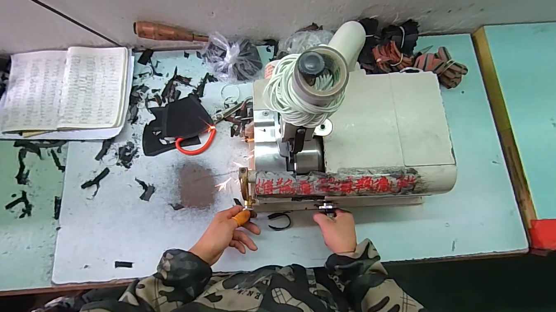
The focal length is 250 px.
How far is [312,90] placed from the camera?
0.21m

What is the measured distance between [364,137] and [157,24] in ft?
1.64

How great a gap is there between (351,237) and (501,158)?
16.40 inches

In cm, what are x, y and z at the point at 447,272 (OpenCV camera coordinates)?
(86.4, 59.5, 126.5)

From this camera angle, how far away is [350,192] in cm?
42.3

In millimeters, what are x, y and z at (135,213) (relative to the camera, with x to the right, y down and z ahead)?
(-308, 125, 535)

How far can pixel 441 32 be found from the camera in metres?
0.64

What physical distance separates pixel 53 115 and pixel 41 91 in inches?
2.70

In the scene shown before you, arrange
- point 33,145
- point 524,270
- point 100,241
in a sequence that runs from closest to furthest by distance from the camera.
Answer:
point 100,241 < point 33,145 < point 524,270

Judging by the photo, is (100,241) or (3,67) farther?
(3,67)

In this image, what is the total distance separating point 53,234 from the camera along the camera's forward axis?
20.81 inches

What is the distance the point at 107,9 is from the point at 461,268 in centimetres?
172.2

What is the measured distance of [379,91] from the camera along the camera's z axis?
44.7cm

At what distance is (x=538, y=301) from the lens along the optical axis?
1.17 meters

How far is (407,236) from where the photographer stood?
0.54 meters

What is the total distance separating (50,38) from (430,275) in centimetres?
172.6

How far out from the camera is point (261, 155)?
0.42 metres

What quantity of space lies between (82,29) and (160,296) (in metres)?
0.59

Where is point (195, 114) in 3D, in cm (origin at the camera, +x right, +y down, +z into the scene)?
(-19.3, -9.7, 57.9)

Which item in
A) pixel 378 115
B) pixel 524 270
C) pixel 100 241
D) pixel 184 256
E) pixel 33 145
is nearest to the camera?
pixel 184 256

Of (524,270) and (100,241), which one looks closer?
(100,241)

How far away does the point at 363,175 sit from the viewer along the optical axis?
414 millimetres

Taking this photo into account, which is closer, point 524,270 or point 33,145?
point 33,145
